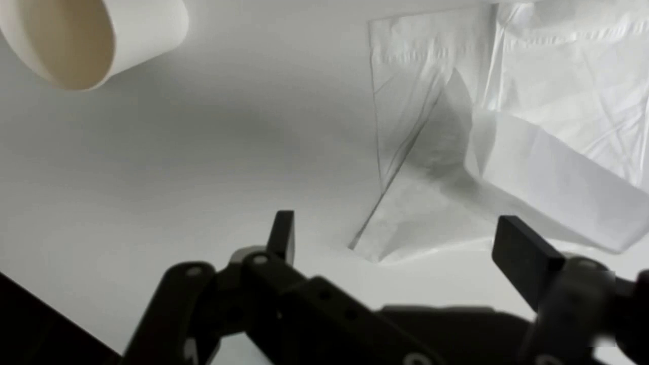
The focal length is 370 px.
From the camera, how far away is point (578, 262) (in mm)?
116

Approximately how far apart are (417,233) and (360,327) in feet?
0.972

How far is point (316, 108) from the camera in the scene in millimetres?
335

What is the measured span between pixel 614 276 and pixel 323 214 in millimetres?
282

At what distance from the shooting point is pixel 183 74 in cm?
35.1

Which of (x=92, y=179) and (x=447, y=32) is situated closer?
(x=447, y=32)

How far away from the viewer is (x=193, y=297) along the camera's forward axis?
96mm

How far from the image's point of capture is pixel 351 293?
41.9 centimetres

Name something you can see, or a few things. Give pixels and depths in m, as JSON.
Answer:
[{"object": "desk", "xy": [192, 212], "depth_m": 0.422}]

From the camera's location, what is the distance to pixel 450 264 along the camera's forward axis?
372 millimetres

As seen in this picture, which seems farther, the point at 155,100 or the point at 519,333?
the point at 155,100

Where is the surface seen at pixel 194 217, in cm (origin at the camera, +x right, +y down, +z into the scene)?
(-14.8, 4.0, 42.4)

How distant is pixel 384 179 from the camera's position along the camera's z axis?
1.145ft

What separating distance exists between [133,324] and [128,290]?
7.2 cm

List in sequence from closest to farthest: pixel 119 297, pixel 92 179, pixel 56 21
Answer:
1. pixel 56 21
2. pixel 92 179
3. pixel 119 297

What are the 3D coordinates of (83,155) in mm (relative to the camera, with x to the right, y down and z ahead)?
(-272, -30, 422)

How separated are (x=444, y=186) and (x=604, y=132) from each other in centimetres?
12.7

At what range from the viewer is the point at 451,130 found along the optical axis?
0.314 meters
